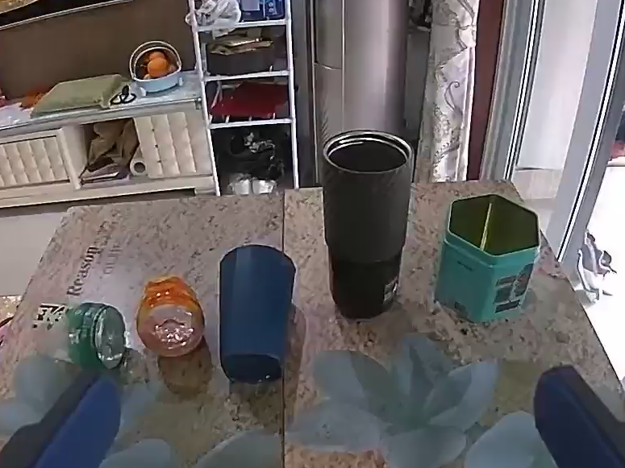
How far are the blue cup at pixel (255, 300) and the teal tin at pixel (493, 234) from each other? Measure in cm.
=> 26.7 cm
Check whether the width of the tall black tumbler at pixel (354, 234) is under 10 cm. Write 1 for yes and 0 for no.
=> 1
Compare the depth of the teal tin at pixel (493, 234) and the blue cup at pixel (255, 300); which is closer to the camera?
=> the blue cup
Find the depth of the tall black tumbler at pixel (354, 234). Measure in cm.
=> 41.3 cm
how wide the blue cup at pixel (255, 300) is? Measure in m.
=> 0.063 m
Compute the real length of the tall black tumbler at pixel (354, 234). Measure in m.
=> 0.179 m
